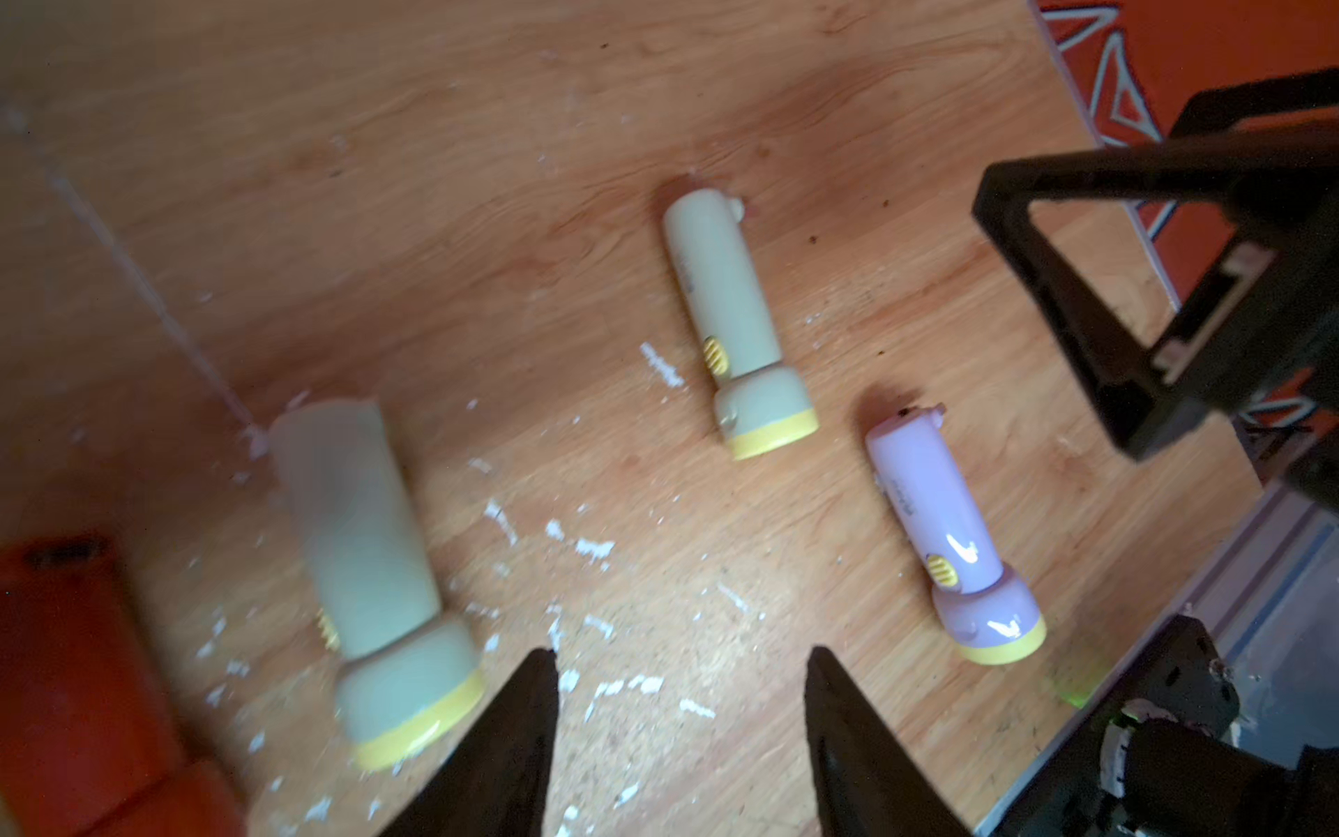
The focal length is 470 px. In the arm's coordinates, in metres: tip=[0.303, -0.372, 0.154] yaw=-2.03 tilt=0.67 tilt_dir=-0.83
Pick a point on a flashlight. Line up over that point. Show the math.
Flashlight: pixel (764, 408)
Where the gripper would land: (600, 562)
Offset right in the image ≈ 0.067 m
Offset up in the image ≈ 0.065 m
Image right, in the arm's axes = (cos(yaw), sin(yaw)) = (cos(-2.03), sin(-2.03)) = (-0.443, -0.896)
Image up, in the arm's axes = (-sin(yaw), cos(yaw)) = (0.896, -0.443)
Move = offset right · image right + offset up · image up = 0.067 · (-0.443, -0.896) + 0.065 · (0.896, -0.443) = (0.029, -0.089) m
Target = tip + move = (0.303, -0.372) + (0.029, -0.089) = (0.332, -0.461) m
Length of the move = √(0.029² + (-0.089)²) = 0.094 m
Already lined up (within 0.02 m)? 0.094 ≥ 0.02, so no
